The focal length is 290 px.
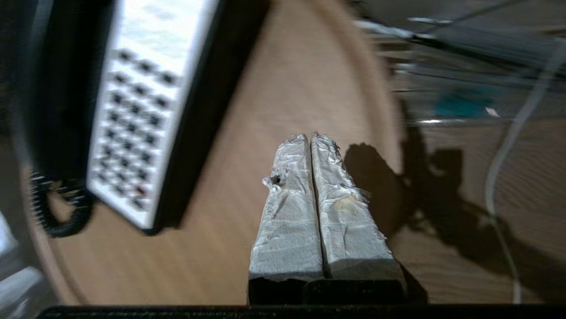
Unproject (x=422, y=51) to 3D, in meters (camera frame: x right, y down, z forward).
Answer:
(0.282, -0.220, 0.569)

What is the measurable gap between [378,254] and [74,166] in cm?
27.8

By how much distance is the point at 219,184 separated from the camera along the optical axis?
9.67 inches

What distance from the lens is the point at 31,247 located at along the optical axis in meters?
0.49

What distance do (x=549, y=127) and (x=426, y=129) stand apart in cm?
24.6

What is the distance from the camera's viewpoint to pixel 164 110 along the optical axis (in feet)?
0.67

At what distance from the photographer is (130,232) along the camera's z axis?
29.5 cm

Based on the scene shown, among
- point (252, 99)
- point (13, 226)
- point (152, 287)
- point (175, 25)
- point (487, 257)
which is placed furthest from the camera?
point (487, 257)

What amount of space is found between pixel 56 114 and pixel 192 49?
0.13m

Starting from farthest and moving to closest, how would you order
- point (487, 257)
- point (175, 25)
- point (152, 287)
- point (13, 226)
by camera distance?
point (487, 257) → point (13, 226) → point (152, 287) → point (175, 25)

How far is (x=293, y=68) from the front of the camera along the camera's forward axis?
208 mm

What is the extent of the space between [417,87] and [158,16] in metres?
0.60

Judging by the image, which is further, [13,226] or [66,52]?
[13,226]

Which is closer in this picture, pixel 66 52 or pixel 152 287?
pixel 66 52

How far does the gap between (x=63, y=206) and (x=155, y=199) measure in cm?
18.4

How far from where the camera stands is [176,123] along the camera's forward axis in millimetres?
202

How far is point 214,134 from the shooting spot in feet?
0.79

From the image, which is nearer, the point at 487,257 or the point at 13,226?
the point at 13,226

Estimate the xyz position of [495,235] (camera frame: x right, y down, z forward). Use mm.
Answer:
(513, 179, 676)

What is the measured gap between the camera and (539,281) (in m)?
0.66

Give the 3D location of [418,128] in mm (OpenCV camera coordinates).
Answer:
(339, -82, 712)

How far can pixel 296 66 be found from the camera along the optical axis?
20.7 cm

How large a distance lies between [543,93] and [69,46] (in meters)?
0.74
